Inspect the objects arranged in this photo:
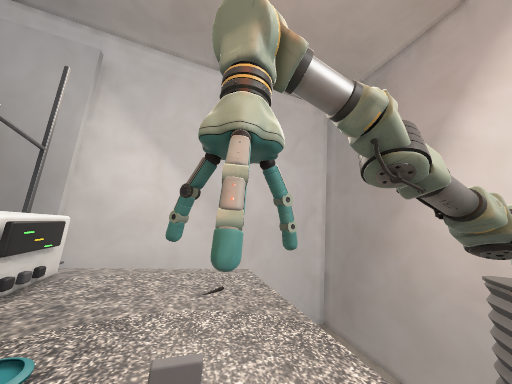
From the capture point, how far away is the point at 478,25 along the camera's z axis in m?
1.38

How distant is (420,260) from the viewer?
151.9 centimetres

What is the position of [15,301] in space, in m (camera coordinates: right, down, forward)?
(-0.765, 0.348, 0.604)

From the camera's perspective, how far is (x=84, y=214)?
1725 mm

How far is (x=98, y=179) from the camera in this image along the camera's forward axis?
179.6 centimetres

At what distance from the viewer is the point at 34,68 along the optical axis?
1646 mm

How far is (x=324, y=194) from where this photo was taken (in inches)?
105.17

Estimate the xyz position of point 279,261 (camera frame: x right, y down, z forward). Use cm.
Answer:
(28.5, 84.4, 230.7)

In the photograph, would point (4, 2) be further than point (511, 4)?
Yes

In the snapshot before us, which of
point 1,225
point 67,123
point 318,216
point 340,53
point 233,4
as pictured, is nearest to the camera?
point 233,4

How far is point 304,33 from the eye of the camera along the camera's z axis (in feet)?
5.99

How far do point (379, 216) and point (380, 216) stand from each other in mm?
10

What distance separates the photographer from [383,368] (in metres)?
1.67

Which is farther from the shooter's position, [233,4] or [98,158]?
[98,158]

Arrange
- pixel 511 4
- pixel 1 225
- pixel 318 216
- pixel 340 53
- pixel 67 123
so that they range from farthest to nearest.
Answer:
pixel 318 216 → pixel 340 53 → pixel 67 123 → pixel 511 4 → pixel 1 225

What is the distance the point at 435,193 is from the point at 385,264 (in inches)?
72.05

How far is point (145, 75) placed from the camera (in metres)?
2.07

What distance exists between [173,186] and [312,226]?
1.79 m

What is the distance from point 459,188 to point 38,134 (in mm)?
2569

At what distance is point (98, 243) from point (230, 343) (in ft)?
6.08

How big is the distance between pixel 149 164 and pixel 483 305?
110.63 inches

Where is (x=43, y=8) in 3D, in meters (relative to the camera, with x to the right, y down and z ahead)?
(-2.014, -1.739, 1.800)
